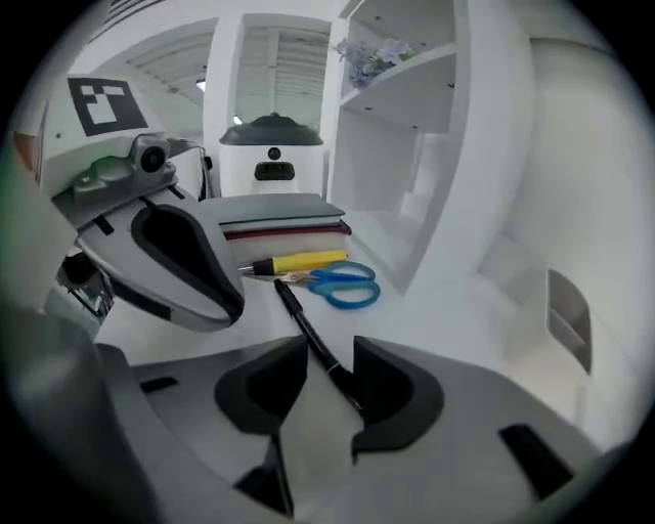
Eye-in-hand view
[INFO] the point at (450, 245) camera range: 0.139 metres
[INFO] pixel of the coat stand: coat stand not found
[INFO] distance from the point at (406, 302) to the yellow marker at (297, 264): 0.133 metres
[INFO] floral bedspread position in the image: no floral bedspread in view
